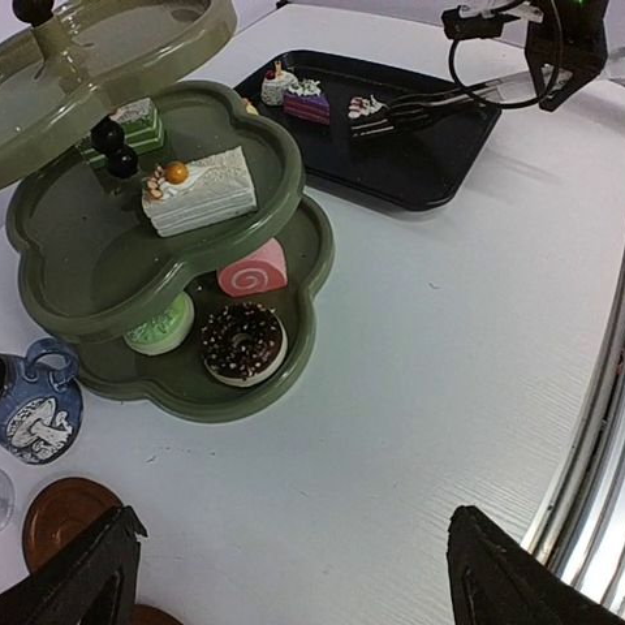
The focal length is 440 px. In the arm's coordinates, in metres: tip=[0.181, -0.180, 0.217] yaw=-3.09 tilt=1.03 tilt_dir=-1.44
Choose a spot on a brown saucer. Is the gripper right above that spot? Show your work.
Brown saucer: pixel (68, 514)
Where the gripper would land: (339, 552)
Error right in the image ≈ -0.219 m
Error up in the image ≈ 0.015 m
Image right, in the arm's axes = (cos(yaw), sin(yaw)) = (cos(-3.09), sin(-3.09)) = (-0.999, -0.052)
Image up, in the arm's axes = (-sin(yaw), cos(yaw)) = (0.052, -0.999)
Move = error right × image right + error up × image up = -0.219 × (-0.999, -0.052) + 0.015 × (0.052, -0.999) = (0.220, -0.004) m
New position = tip + move = (0.181, -0.180) + (0.220, -0.004) = (0.401, -0.184) m
Distance to move = √(0.220² + (-0.004)²) = 0.220 m
Lined up (within 0.02 m)? 0.220 ≥ 0.02, so no
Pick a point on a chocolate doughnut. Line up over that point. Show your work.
Chocolate doughnut: pixel (241, 344)
Where the gripper would land: (339, 552)
Error right in the image ≈ -0.068 m
Error up in the image ≈ 0.153 m
Image right, in the arm's axes = (cos(yaw), sin(yaw)) = (cos(-3.09), sin(-3.09)) = (-0.999, -0.052)
Image up, in the arm's axes = (-sin(yaw), cos(yaw)) = (0.052, -0.999)
Move = error right × image right + error up × image up = -0.068 × (-0.999, -0.052) + 0.153 × (0.052, -0.999) = (0.076, -0.149) m
New position = tip + move = (0.181, -0.180) + (0.076, -0.149) = (0.257, -0.329) m
Distance to move = √(0.076² + (-0.149)²) = 0.167 m
Lined up before the move (within 0.02 m)? 0.167 ≥ 0.02, so no
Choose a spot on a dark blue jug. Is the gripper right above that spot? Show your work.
Dark blue jug: pixel (16, 397)
Where the gripper would land: (339, 552)
Error right in the image ≈ -0.243 m
Error up in the image ≈ 0.095 m
Image right, in the arm's axes = (cos(yaw), sin(yaw)) = (cos(-3.09), sin(-3.09)) = (-0.999, -0.052)
Image up, in the arm's axes = (-sin(yaw), cos(yaw)) = (0.052, -0.999)
Move = error right × image right + error up × image up = -0.243 × (-0.999, -0.052) + 0.095 × (0.052, -0.999) = (0.248, -0.082) m
New position = tip + move = (0.181, -0.180) + (0.248, -0.082) = (0.429, -0.262) m
Distance to move = √(0.248² + (-0.082)²) = 0.261 m
Lined up (within 0.02 m)? 0.261 ≥ 0.02, so no
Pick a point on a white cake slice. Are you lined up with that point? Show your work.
White cake slice: pixel (198, 190)
Where the gripper would land: (339, 552)
Error right in the image ≈ -0.066 m
Error up in the image ≈ 0.185 m
Image right, in the arm's axes = (cos(yaw), sin(yaw)) = (cos(-3.09), sin(-3.09)) = (-0.999, -0.052)
Image up, in the arm's axes = (-sin(yaw), cos(yaw)) = (0.052, -0.999)
Move = error right × image right + error up × image up = -0.066 × (-0.999, -0.052) + 0.185 × (0.052, -0.999) = (0.076, -0.181) m
New position = tip + move = (0.181, -0.180) + (0.076, -0.181) = (0.257, -0.361) m
Distance to move = √(0.076² + (-0.181)²) = 0.196 m
Lined up (within 0.02 m)? 0.196 ≥ 0.02, so no
